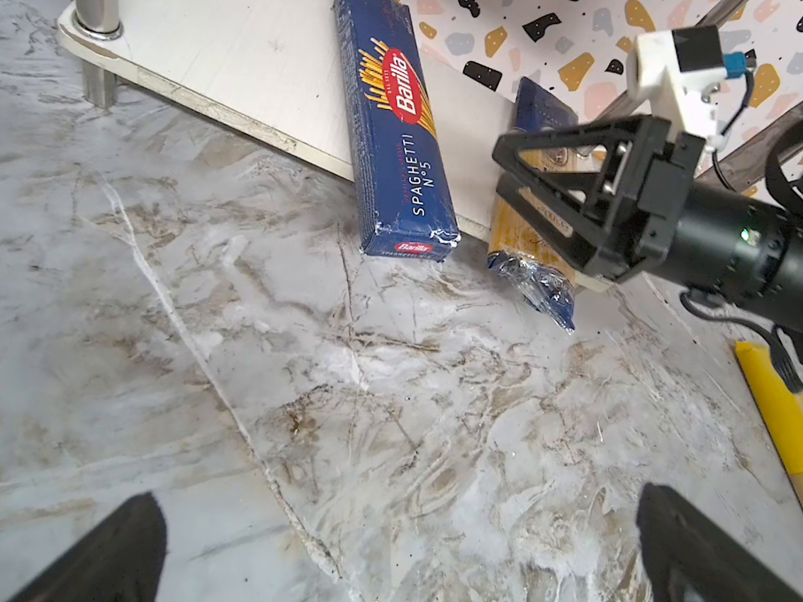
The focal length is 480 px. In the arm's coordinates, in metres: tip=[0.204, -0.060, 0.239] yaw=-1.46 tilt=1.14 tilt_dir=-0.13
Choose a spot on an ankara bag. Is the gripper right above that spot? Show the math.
Ankara bag: at (539, 281)
Going straight down, the gripper lands at: (203, 583)
Offset right in the image ~ 0.203 m
Offset up in the image ~ 0.189 m
Image right, in the arm's axes = (cos(yaw), sin(yaw)) = (cos(-1.46), sin(-1.46)) = (0.111, -0.994)
Image up, in the arm's axes = (-sin(yaw), cos(yaw)) = (0.994, 0.111)
Move = offset right * image right + offset up * image up = 0.203 * (0.111, -0.994) + 0.189 * (0.994, 0.111) = (0.210, -0.181) m
Target = tip + move = (0.204, -0.060) + (0.210, -0.181) = (0.414, -0.241) m
Distance to move = sqrt(0.210**2 + (-0.181)**2) = 0.277 m
Lined up (within 0.02 m)? 0.277 >= 0.02, so no
